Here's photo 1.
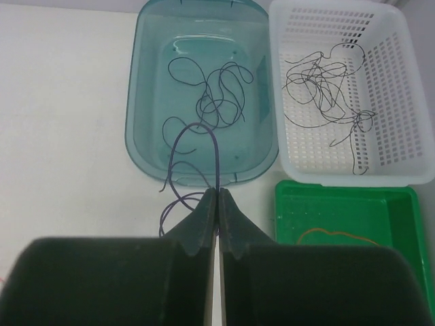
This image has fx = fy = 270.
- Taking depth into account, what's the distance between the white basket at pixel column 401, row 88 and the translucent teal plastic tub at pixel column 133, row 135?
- About 48.8 centimetres
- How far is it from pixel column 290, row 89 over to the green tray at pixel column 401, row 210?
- About 30.7 centimetres
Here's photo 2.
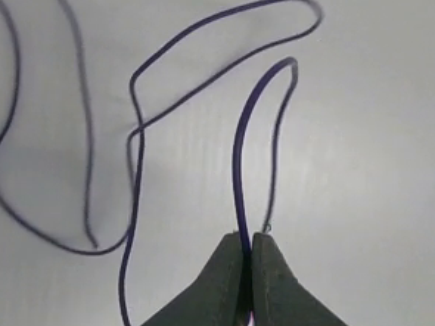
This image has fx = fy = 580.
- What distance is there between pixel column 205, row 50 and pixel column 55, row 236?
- About 10.5 centimetres
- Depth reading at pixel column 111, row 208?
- About 25.4 centimetres
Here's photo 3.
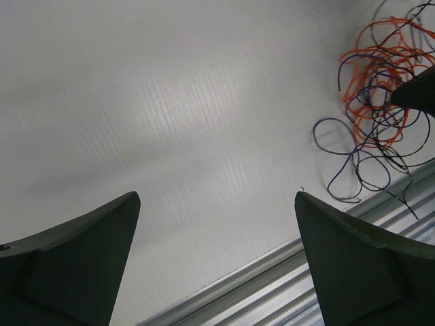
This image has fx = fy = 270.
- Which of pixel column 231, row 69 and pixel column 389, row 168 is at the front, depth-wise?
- Pixel column 231, row 69
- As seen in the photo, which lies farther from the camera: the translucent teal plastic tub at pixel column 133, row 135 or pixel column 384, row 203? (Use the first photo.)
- Pixel column 384, row 203
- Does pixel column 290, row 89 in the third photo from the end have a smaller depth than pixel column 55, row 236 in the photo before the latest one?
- Nope
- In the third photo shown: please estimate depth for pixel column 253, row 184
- About 28.0 centimetres
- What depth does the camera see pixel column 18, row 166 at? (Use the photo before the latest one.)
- About 24.6 centimetres
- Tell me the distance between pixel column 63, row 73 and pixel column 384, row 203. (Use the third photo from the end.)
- About 68.8 centimetres
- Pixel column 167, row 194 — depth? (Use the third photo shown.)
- About 25.4 centimetres
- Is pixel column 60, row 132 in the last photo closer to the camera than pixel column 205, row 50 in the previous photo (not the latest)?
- Yep
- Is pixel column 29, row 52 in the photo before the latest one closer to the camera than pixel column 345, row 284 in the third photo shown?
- Nope
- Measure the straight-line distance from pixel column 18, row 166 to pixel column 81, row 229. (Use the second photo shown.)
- About 3.8 centimetres
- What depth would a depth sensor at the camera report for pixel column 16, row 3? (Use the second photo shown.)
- About 24.2 centimetres
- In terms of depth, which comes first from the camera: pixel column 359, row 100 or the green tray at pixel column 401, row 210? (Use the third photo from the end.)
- The green tray at pixel column 401, row 210
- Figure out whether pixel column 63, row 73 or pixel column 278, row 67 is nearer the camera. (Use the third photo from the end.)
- Pixel column 278, row 67
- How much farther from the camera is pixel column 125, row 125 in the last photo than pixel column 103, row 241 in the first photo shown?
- 19.6 centimetres
